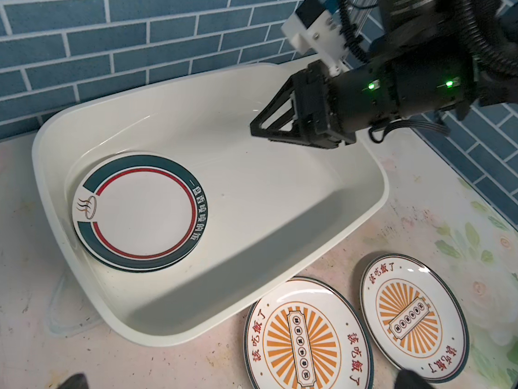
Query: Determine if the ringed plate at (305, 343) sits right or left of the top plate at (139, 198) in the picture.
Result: Right
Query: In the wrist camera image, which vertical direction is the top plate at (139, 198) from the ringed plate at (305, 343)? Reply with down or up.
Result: Up
